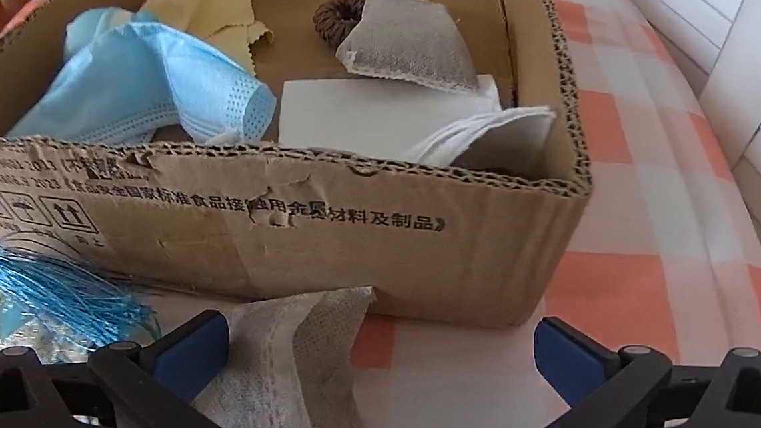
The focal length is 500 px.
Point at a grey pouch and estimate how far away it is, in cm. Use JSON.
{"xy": [414, 47], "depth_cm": 21.3}
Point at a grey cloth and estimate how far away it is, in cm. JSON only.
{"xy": [294, 354], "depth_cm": 13.0}
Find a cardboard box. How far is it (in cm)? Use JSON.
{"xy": [280, 227], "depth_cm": 13.6}
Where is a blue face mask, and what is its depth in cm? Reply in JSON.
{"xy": [160, 87], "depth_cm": 20.1}
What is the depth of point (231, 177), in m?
0.121
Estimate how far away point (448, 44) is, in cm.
21.4
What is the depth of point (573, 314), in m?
0.177
